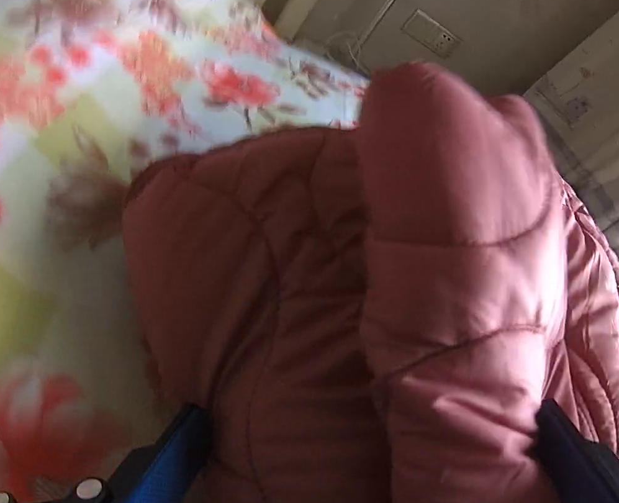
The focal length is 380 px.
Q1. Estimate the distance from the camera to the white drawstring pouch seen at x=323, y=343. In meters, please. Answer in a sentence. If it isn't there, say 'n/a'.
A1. n/a

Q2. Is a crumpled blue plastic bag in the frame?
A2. No.

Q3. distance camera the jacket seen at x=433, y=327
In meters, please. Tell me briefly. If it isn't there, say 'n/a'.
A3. 0.078 m, roughly.

